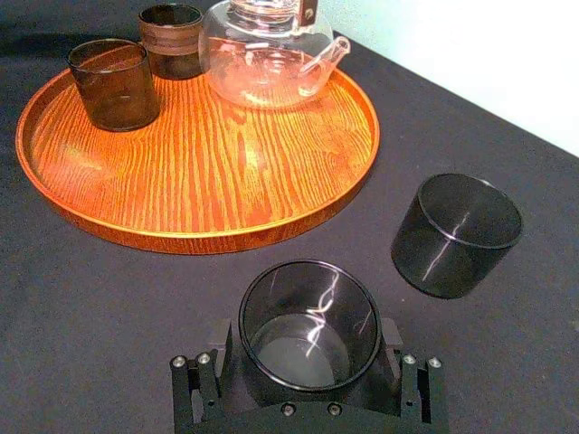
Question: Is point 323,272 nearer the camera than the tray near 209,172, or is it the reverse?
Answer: Point 323,272

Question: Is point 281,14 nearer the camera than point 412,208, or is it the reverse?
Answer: Point 412,208

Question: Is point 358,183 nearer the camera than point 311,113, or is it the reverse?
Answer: Point 358,183

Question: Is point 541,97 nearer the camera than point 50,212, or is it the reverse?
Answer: Point 50,212

